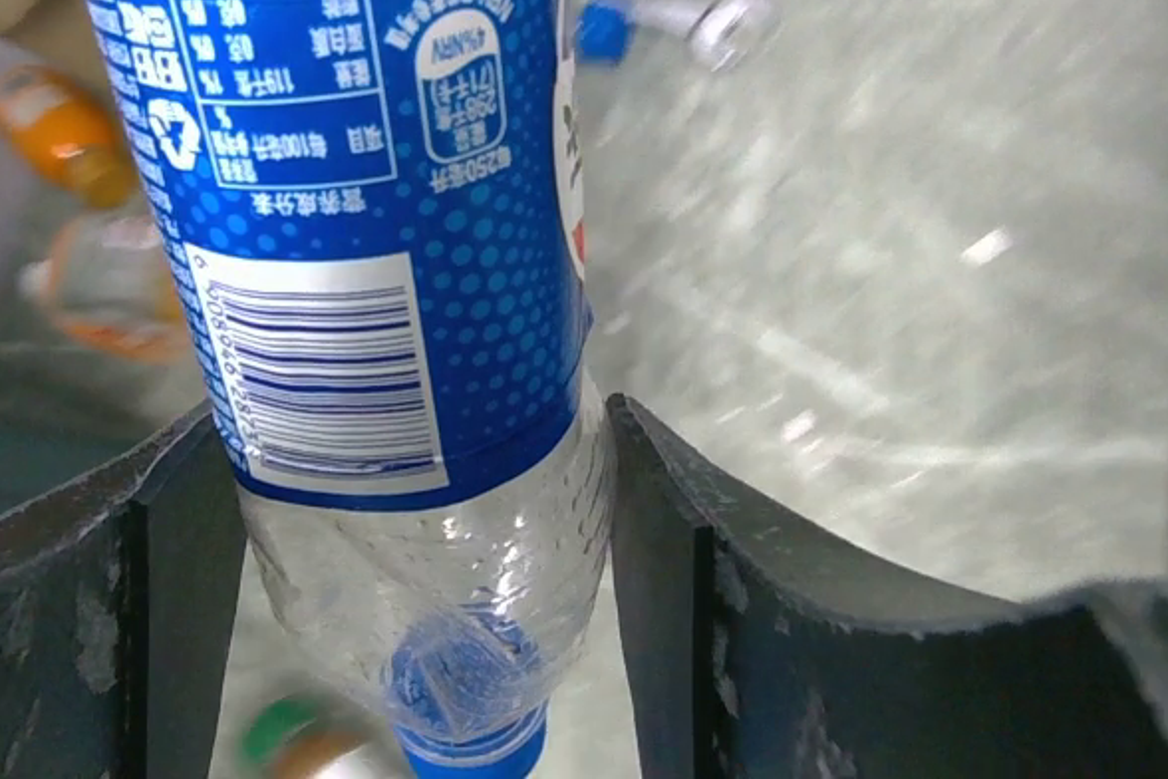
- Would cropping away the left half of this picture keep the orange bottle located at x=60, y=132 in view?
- no
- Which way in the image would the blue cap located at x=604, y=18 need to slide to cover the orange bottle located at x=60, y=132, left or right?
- left
